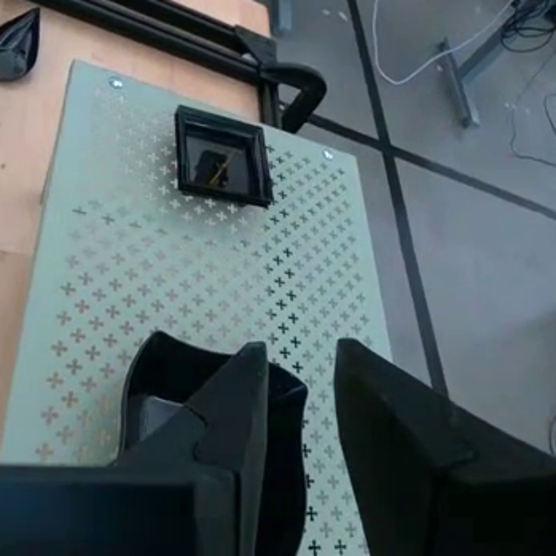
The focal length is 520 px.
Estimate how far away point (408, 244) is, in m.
2.048
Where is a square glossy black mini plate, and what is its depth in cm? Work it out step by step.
Location: (220, 144)
Edge pixels: (177, 147), (266, 165)
Apparent span = √((266 - 177)² + (165 - 147)²) = 91 px
Physical span ≈ 6.1 cm
Distance = focal length · physical span / apparent span = 520 · 6.1 / 91 = 34.9 cm
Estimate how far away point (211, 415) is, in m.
0.071
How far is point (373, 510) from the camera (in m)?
0.081
